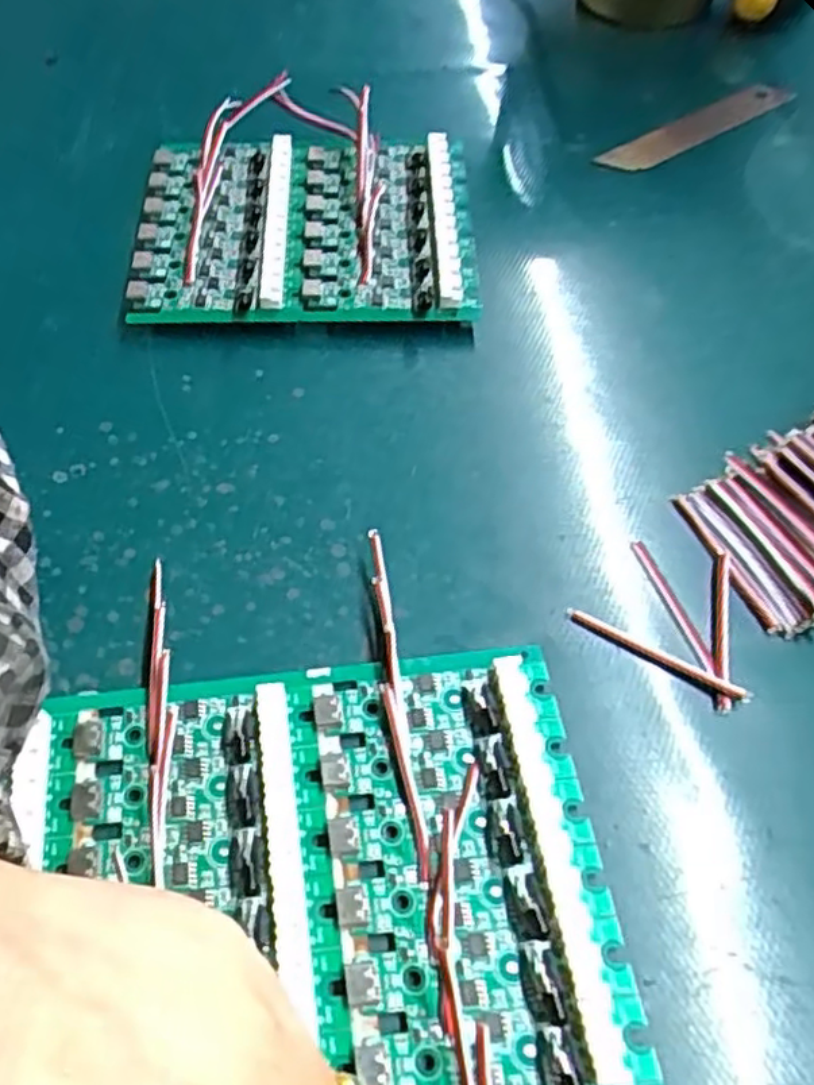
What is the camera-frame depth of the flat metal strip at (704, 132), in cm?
34.8
